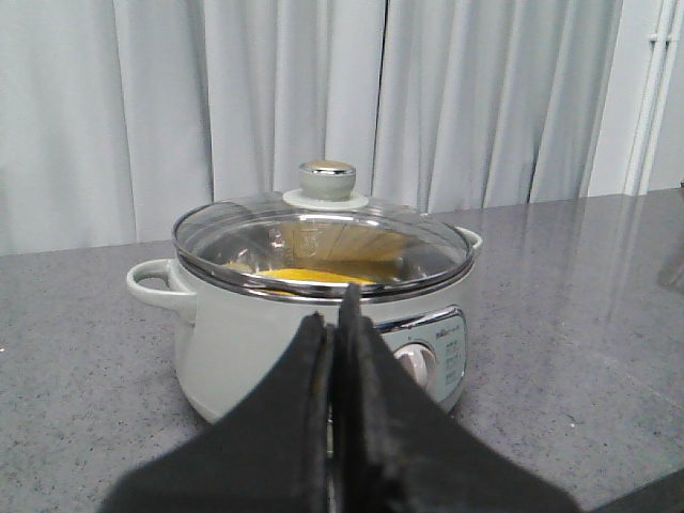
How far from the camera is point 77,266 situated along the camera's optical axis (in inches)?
28.12

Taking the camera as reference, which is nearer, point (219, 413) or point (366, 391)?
point (366, 391)

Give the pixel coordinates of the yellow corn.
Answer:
(311, 276)

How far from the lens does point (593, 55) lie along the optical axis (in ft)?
3.550

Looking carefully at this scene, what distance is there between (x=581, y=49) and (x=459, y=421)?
907 mm

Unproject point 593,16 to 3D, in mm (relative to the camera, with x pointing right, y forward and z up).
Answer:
(498, 1050, 430)

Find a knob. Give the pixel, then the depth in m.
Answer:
[327,179], 0.403 m

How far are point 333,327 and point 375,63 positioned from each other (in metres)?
0.803

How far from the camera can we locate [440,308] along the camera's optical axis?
35.6 cm

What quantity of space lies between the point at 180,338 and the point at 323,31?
60.3 cm

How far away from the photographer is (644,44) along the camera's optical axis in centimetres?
112.4

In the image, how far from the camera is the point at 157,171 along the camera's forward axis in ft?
2.595

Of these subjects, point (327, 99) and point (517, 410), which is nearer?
point (517, 410)

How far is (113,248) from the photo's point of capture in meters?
0.787

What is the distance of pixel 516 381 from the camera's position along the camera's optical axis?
49.0 centimetres

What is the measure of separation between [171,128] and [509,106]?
629 millimetres

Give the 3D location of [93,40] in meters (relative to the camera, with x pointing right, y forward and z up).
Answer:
(-0.331, 0.702, 0.256)

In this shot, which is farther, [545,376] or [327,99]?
[327,99]

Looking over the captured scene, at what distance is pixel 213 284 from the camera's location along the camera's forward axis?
349 mm
